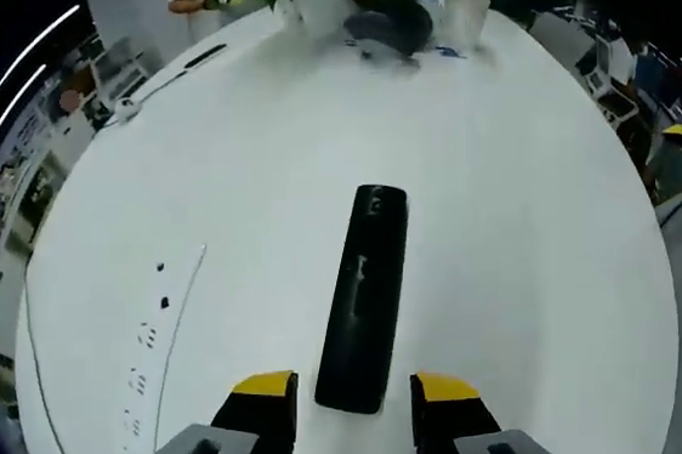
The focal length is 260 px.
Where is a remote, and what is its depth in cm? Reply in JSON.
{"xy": [364, 295], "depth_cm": 16.0}
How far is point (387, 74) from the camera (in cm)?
30.1
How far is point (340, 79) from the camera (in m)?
0.296
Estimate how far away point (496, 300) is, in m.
0.165
